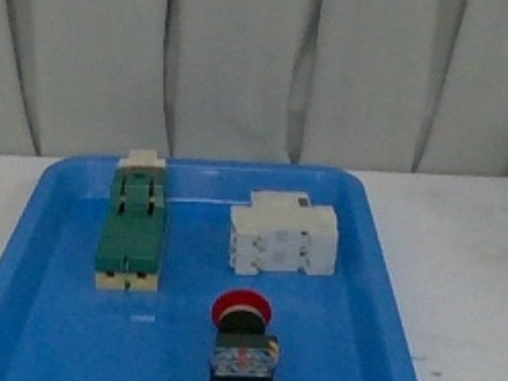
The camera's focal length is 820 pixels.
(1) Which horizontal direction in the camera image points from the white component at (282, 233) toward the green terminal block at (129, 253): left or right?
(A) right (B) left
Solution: B
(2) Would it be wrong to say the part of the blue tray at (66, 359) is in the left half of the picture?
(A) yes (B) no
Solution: B
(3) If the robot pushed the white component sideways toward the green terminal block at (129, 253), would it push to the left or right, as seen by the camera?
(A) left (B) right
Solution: A
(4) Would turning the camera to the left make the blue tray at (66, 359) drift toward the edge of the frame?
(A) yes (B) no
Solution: B
